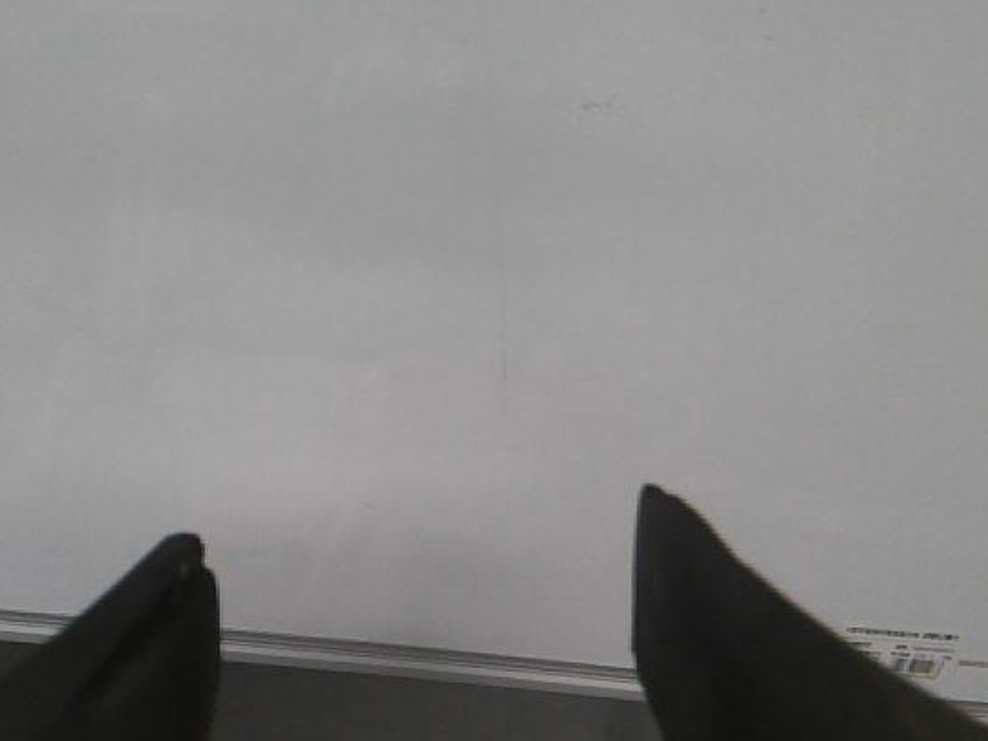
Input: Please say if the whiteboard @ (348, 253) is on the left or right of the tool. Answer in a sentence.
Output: The side of the gripper that the whiteboard is on is the left.
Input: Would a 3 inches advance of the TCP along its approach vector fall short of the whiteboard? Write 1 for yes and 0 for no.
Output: 1
